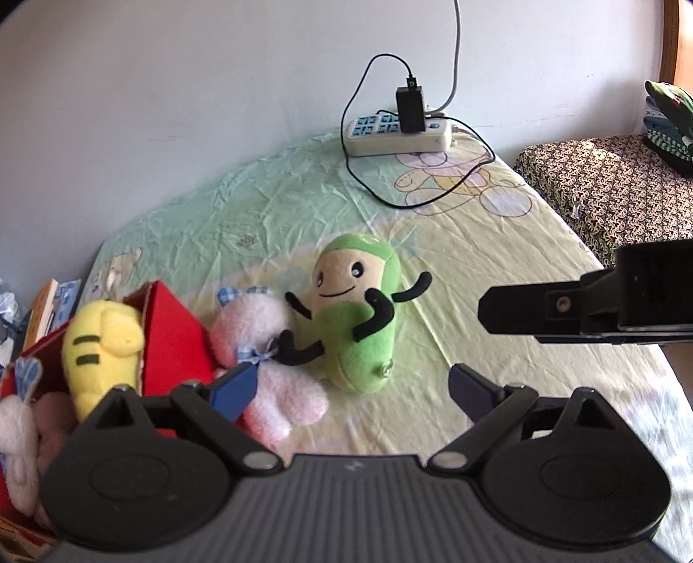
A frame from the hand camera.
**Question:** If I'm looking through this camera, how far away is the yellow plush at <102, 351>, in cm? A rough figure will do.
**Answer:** 13 cm, roughly.

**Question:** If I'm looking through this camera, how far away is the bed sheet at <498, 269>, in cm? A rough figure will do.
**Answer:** 29 cm, roughly.

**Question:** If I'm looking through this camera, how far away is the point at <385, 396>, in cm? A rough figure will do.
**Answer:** 24 cm, roughly.

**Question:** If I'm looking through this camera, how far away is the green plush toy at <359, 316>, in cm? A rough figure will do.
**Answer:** 22 cm, roughly.

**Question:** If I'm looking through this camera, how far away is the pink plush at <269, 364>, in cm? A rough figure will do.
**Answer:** 23 cm, roughly.

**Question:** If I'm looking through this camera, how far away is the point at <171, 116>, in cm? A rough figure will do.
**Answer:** 43 cm, roughly.

